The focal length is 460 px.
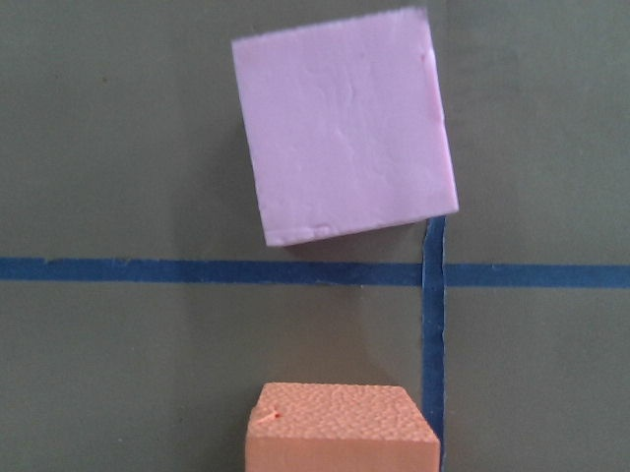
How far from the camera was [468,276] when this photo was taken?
19.5 cm

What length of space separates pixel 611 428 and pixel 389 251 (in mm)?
121

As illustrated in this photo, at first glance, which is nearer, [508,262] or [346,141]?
[346,141]

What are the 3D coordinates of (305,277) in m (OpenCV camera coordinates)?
(-0.004, 0.017, 0.194)

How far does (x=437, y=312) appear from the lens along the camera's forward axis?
0.194 m

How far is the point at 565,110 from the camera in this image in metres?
0.197

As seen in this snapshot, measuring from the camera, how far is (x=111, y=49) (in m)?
0.195

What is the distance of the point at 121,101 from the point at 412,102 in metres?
0.127

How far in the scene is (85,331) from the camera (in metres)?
0.193

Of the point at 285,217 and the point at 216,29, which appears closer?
the point at 285,217

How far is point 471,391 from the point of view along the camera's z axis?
0.194 metres

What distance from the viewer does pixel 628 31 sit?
0.648 feet

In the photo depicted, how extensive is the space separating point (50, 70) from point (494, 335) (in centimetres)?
22.1

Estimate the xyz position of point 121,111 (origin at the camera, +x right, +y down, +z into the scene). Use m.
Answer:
(-0.083, -0.054, 0.195)

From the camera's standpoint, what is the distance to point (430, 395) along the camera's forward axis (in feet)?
0.635

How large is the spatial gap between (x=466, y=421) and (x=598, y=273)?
8.4 cm

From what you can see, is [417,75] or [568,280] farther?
[568,280]

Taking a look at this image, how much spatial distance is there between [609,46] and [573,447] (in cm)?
17.3

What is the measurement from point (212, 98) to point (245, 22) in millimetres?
36

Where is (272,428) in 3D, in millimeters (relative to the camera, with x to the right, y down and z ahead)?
(-13, 57, 137)

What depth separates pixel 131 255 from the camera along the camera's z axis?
19.4cm
